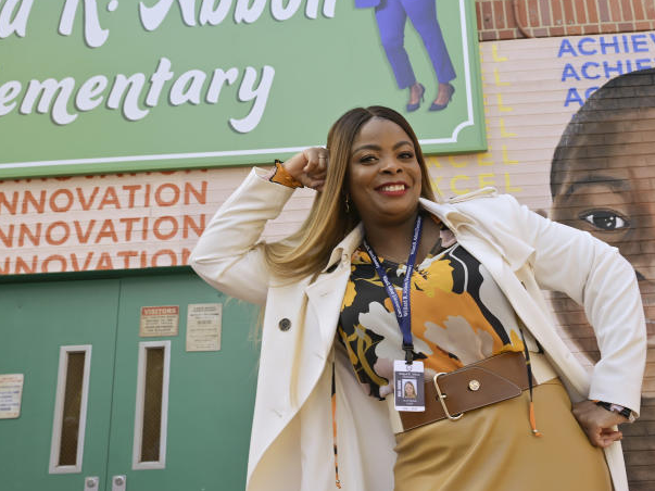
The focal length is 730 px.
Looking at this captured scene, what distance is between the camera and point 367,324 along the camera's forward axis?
6.81 ft

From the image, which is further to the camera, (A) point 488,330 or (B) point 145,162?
(B) point 145,162

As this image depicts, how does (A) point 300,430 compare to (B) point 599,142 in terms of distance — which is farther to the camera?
(B) point 599,142

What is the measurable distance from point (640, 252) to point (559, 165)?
746 millimetres

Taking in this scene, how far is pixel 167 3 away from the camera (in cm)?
515

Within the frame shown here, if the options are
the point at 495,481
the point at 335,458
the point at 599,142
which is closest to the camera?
the point at 495,481

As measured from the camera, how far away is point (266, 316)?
229 cm

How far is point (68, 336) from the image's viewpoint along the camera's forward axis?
186 inches

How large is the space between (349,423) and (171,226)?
2829 millimetres

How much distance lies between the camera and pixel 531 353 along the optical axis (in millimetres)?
2003

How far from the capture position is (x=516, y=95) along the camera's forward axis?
4.76 metres

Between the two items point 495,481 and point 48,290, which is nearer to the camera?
point 495,481

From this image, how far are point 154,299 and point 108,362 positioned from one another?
18.2 inches

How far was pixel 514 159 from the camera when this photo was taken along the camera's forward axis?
15.1 ft

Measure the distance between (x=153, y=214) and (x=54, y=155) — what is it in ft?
2.56

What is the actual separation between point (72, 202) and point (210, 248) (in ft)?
9.00

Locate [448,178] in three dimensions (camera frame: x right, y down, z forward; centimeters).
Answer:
(77, -43, 460)

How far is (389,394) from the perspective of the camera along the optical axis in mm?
2053

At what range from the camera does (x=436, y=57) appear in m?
4.79

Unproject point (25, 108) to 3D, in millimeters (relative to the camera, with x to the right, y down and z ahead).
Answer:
(-1991, -915, 5075)

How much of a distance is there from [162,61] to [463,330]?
3.70 meters

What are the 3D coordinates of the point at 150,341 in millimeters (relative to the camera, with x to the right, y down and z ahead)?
(-1080, 592, 4642)

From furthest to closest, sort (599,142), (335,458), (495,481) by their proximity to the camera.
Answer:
(599,142) > (335,458) > (495,481)
